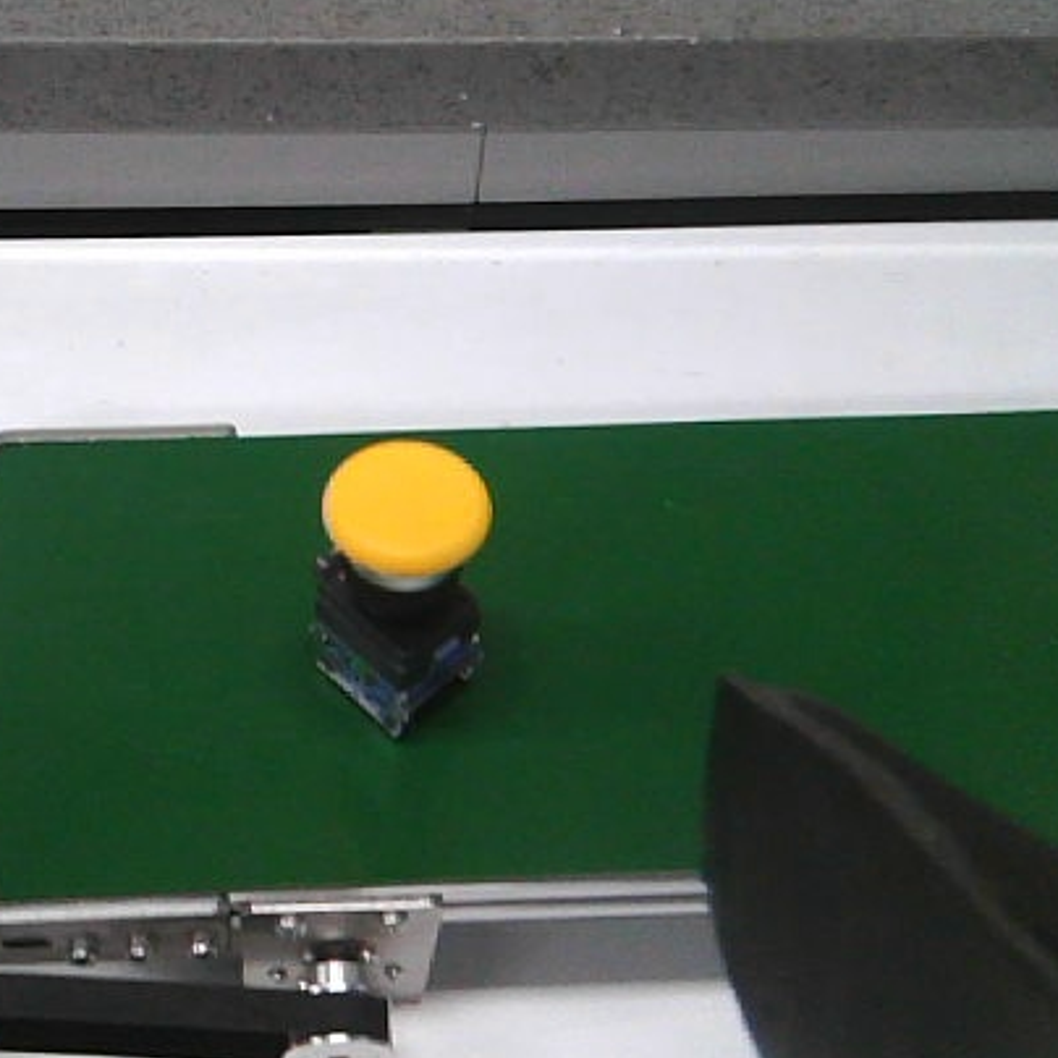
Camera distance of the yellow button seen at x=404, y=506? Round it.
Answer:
Around 29 centimeters.
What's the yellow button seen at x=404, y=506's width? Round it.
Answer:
I'd say 4 centimeters.
